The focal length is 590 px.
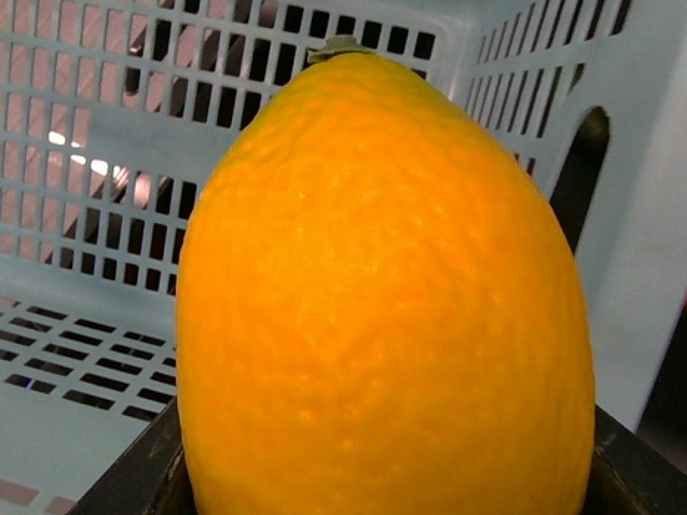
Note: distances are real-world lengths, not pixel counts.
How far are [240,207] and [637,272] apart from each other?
0.094 m

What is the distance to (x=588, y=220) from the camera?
0.140 m

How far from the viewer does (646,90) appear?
0.126 m

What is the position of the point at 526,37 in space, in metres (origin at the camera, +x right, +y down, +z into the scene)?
(0.066, -0.080, 0.214)

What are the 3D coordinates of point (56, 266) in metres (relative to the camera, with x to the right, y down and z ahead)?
(-0.173, 0.005, 0.347)

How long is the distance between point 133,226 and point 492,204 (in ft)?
1.010

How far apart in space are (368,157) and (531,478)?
1.58 inches

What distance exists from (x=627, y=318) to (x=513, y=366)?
0.248 ft

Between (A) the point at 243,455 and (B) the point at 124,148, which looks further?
(B) the point at 124,148

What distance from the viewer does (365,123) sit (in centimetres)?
6.9

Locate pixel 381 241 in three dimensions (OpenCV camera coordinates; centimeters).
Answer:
(0.4, -0.2, 6.3)

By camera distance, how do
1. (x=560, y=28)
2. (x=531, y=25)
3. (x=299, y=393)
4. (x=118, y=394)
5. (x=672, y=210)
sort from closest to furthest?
1. (x=299, y=393)
2. (x=672, y=210)
3. (x=560, y=28)
4. (x=531, y=25)
5. (x=118, y=394)

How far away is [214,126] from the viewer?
0.321m

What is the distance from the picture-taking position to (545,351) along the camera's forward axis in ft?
0.219

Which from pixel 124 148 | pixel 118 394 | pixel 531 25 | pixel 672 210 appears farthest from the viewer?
pixel 124 148

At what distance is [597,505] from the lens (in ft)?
0.244

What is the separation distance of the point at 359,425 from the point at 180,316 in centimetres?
2.8

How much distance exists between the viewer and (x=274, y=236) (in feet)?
0.213

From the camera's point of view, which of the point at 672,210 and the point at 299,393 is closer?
the point at 299,393

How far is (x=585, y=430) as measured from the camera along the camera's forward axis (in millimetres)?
71

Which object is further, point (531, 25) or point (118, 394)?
point (118, 394)

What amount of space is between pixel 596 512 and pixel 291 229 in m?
0.053

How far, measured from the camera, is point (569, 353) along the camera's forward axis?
0.069m
